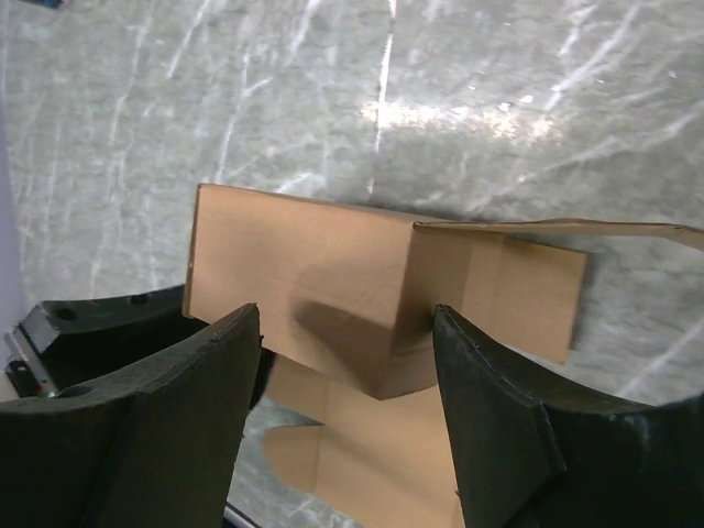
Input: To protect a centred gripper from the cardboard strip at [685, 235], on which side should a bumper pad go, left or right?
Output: Right
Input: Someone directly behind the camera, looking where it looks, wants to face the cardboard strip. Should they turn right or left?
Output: Right
